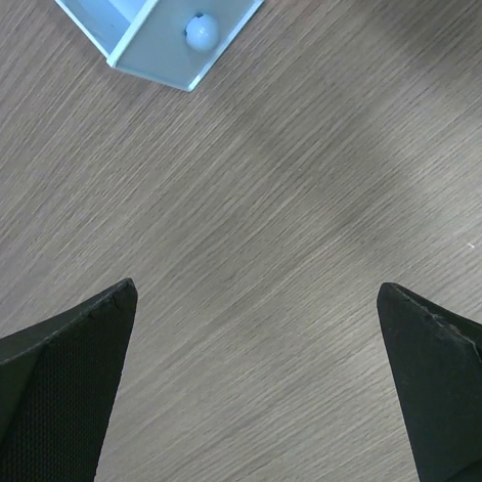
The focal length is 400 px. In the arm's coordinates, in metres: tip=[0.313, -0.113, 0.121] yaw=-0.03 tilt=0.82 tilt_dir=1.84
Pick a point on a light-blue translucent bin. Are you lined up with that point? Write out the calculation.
Light-blue translucent bin: at (136, 27)
Where the gripper would land if lowered straight down: (313, 250)
Offset right in the image ≈ -0.068 m
Offset up in the image ≈ 0.110 m
Image right, in the arm's axes = (cos(yaw), sin(yaw)) = (cos(-0.03), sin(-0.03)) = (1.000, -0.030)
Image up, in the arm's axes = (-sin(yaw), cos(yaw)) = (0.030, 1.000)
Move = offset right × image right + offset up × image up = -0.068 × (1.000, -0.030) + 0.110 × (0.030, 1.000) = (-0.065, 0.112) m
Target = tip + move = (0.313, -0.113) + (-0.065, 0.112) = (0.248, -0.001) m
Length of the move = √((-0.065)² + 0.112²) = 0.129 m
Lined up (within 0.02 m)? 0.129 ≥ 0.02, so no
